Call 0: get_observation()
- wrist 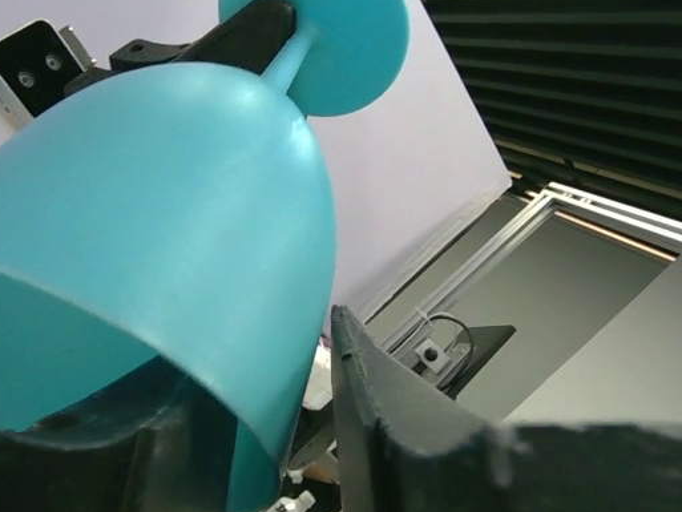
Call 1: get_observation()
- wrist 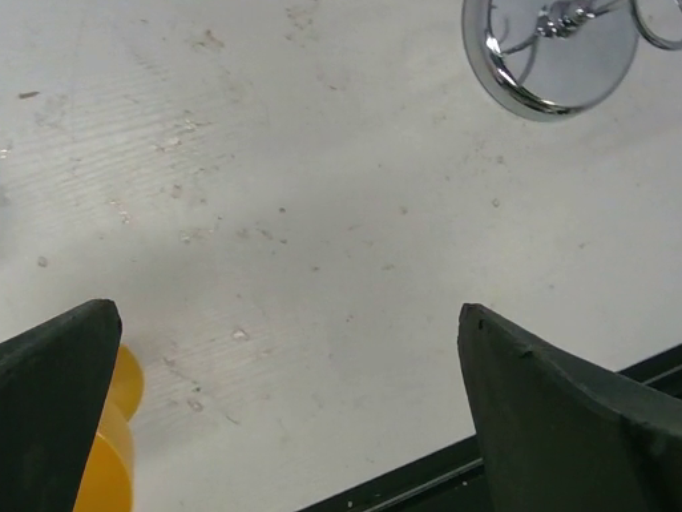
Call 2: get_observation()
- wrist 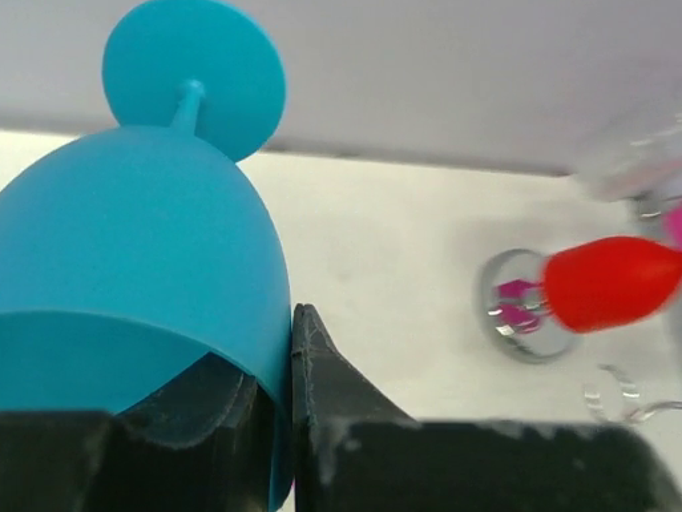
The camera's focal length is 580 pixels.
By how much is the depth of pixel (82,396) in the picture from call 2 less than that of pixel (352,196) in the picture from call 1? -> 29.1 cm
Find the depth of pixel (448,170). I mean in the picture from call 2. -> 78.5 cm
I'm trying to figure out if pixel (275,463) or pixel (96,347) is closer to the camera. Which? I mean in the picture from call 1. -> pixel (96,347)
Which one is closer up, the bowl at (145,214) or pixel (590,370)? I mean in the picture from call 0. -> the bowl at (145,214)
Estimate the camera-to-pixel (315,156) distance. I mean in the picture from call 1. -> 41.9 cm
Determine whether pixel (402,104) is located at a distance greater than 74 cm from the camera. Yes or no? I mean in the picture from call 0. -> yes
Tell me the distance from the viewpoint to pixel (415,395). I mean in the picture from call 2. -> 64.1 cm
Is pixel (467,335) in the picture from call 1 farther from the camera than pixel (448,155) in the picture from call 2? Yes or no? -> no
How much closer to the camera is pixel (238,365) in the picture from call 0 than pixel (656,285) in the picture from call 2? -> 37.2 cm
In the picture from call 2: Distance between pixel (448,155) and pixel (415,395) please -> 32.1 cm
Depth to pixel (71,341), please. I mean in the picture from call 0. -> 14.5 cm
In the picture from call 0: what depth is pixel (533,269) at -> 349.7 cm
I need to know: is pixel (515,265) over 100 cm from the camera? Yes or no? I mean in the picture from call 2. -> no
